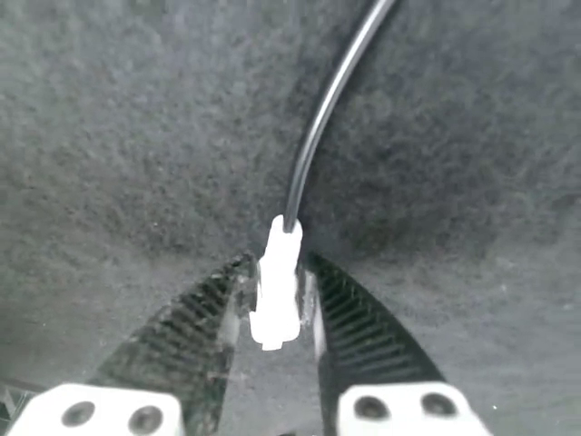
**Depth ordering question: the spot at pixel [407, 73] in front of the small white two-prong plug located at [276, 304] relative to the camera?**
yes

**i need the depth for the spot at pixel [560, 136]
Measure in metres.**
0.093 metres

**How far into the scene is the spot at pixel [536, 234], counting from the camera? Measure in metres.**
0.114 metres

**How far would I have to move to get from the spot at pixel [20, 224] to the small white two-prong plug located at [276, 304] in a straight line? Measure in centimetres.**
8.5 centimetres

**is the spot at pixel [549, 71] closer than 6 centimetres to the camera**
no

